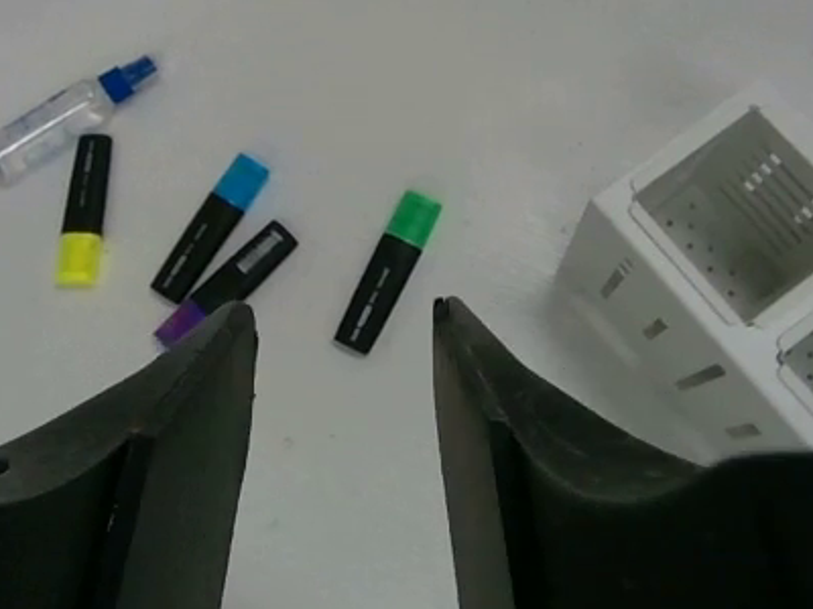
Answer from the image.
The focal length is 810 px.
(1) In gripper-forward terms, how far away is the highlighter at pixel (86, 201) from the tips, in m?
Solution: 0.261 m
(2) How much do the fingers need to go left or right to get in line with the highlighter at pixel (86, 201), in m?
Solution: 0.179 m to the left
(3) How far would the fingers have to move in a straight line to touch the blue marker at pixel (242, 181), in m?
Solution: 0.374 m
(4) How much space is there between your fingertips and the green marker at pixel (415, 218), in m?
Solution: 0.347 m
